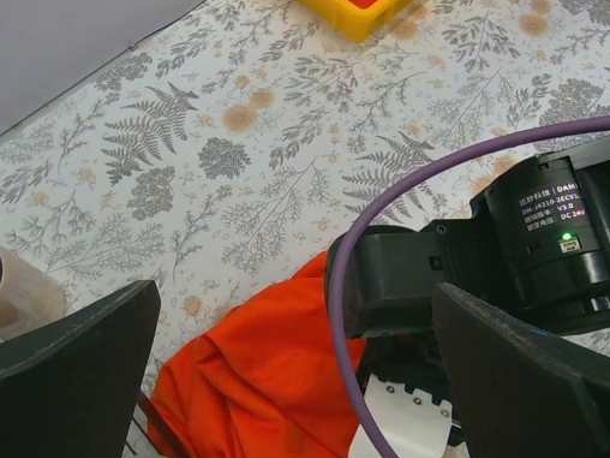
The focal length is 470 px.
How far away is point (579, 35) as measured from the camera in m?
0.649

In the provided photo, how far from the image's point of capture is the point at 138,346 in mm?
132

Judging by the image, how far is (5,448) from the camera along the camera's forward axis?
72 millimetres

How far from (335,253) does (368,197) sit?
289 millimetres

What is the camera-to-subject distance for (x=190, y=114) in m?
0.586

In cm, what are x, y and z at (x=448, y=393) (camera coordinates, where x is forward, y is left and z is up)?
(32.2, -9.9, -11.3)

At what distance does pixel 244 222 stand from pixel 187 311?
115 millimetres

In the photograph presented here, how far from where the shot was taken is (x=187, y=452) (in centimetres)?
41.1

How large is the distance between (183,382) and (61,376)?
36.4cm

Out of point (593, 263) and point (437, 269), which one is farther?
point (437, 269)

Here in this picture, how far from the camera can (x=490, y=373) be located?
105mm

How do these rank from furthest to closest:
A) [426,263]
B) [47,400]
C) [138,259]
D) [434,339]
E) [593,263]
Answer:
[138,259]
[434,339]
[426,263]
[593,263]
[47,400]

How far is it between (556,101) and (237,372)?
516 mm

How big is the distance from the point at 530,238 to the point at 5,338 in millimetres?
439

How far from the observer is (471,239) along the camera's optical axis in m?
0.261

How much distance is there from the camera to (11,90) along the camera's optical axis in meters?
0.560

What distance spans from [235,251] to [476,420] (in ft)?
1.378

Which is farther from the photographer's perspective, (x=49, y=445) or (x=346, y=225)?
(x=346, y=225)

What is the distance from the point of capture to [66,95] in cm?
60.8

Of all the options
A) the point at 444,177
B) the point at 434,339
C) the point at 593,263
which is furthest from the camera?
the point at 444,177

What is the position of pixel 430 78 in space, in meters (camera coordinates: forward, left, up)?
(0.615, -0.163, 0.194)

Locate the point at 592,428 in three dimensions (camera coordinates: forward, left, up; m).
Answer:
(0.069, -0.043, -0.029)

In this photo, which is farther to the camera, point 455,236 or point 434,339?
point 434,339
